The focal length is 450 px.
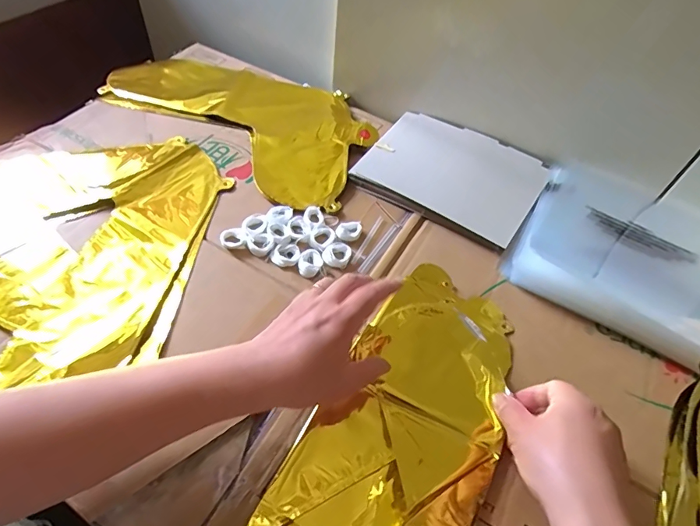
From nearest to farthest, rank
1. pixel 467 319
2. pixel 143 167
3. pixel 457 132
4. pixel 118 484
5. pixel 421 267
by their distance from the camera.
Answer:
1. pixel 118 484
2. pixel 467 319
3. pixel 421 267
4. pixel 143 167
5. pixel 457 132

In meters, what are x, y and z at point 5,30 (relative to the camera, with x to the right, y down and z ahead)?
(-0.637, -0.430, 0.804)

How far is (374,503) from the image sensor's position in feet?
1.099

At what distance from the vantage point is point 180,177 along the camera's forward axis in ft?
1.743

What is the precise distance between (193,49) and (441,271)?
0.585m

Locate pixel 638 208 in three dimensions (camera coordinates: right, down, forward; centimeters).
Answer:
(36.6, -6.8, 59.2)

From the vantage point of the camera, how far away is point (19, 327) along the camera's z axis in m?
0.392

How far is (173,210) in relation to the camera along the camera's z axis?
0.502m

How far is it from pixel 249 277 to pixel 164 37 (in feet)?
2.732

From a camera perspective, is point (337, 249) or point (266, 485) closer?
point (266, 485)

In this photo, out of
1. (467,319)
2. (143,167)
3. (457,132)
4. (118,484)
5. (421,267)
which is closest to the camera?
(118,484)

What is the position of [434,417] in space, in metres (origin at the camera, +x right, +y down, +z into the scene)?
(0.072, 0.132, 0.380)

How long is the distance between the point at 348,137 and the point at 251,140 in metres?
0.129

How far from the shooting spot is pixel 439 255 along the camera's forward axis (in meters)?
0.505

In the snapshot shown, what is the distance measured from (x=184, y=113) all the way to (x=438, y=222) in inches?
15.09

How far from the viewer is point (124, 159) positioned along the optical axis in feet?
1.781

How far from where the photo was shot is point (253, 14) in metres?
1.131

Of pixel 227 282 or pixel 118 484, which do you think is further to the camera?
pixel 227 282

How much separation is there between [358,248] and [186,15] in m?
0.877

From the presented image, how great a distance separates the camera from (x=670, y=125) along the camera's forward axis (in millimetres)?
615

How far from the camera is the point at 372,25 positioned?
697mm

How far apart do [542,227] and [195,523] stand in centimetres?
45.2
